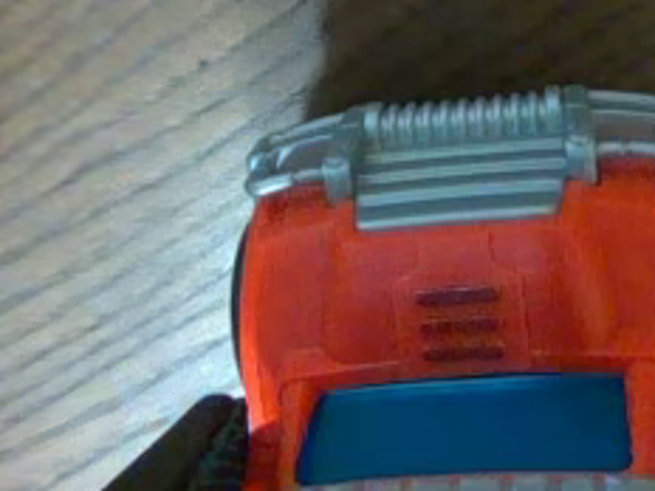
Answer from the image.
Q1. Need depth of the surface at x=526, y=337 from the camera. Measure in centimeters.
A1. 9.2 cm.

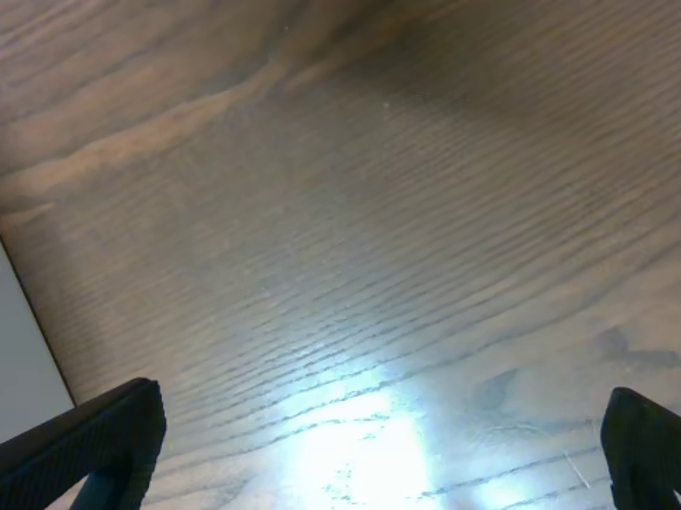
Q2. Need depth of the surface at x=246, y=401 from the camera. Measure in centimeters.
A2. 25.7 cm.

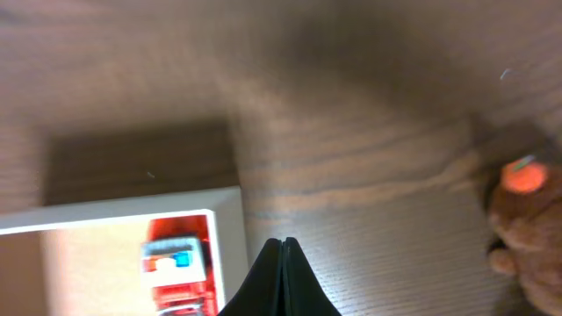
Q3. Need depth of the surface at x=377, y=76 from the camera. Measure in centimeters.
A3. 24.4 cm.

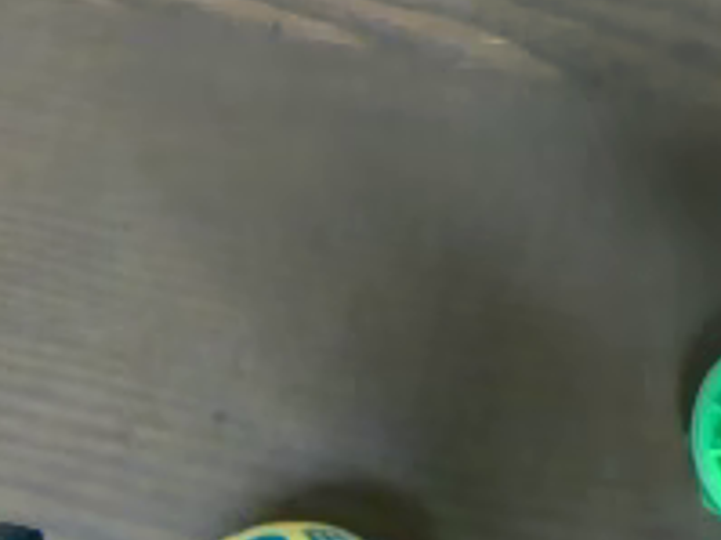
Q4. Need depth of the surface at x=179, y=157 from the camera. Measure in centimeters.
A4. 35.3 cm.

